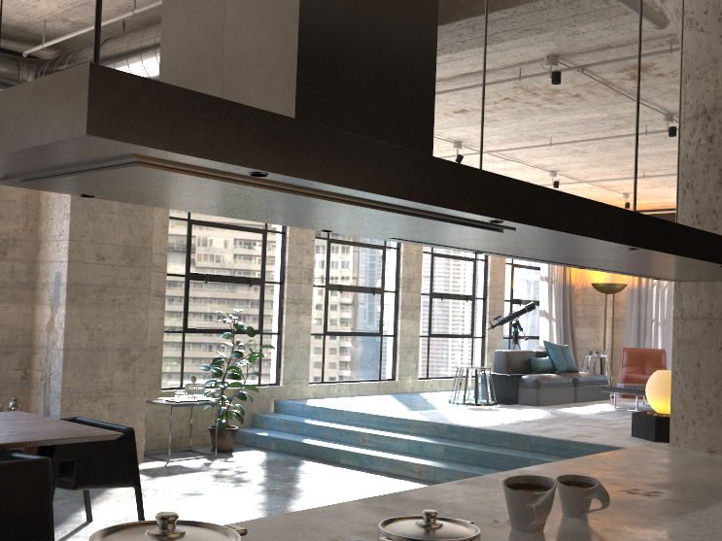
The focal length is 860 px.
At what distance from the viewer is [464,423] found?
874 cm

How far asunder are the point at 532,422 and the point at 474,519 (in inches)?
273

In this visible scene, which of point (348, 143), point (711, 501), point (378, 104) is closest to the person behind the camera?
point (348, 143)

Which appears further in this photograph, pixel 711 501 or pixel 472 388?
pixel 472 388

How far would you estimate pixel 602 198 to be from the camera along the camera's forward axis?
47.6 ft

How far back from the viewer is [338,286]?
37.5ft

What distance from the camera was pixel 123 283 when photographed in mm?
8260

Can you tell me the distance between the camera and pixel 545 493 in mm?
2194

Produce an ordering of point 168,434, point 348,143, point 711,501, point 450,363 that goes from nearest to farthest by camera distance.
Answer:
point 348,143
point 711,501
point 168,434
point 450,363

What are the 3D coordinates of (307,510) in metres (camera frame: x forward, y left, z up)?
(2.37, 0.15, -0.67)

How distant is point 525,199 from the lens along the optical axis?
1823mm

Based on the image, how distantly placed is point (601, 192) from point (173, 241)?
7.43 m

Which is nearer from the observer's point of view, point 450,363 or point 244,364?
point 244,364

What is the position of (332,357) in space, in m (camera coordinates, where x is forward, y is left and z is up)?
(11.34, 0.37, -1.16)

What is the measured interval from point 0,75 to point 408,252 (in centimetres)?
654

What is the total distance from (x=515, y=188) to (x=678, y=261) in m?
1.10

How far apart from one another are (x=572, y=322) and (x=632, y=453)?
476 inches

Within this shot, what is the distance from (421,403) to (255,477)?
346 centimetres

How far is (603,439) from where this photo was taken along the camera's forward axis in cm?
797

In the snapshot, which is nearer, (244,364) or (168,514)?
(168,514)

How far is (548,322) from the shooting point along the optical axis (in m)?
15.0

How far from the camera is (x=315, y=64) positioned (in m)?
1.47

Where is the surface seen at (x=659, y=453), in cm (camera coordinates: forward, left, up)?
(379, -131, -80)
